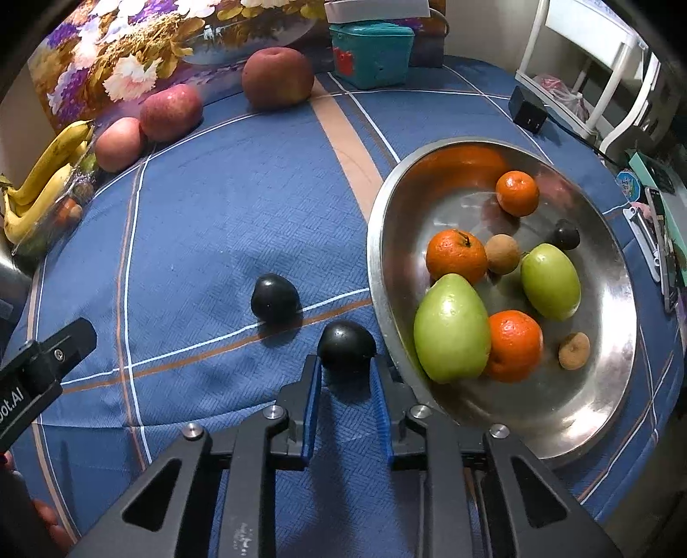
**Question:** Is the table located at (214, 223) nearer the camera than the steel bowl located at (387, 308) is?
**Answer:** nope

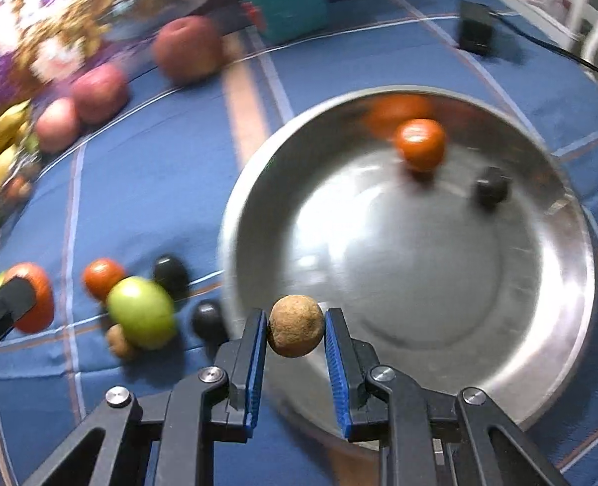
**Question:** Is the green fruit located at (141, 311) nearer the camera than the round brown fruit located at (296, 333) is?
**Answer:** nope

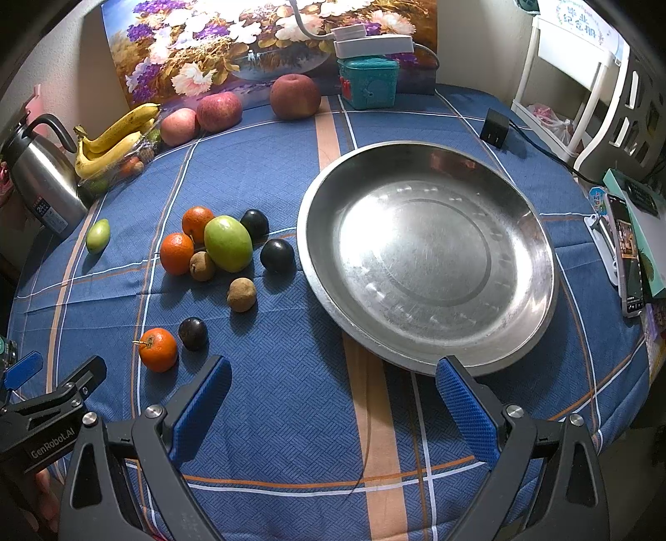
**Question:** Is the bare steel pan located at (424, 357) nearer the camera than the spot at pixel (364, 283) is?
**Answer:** yep

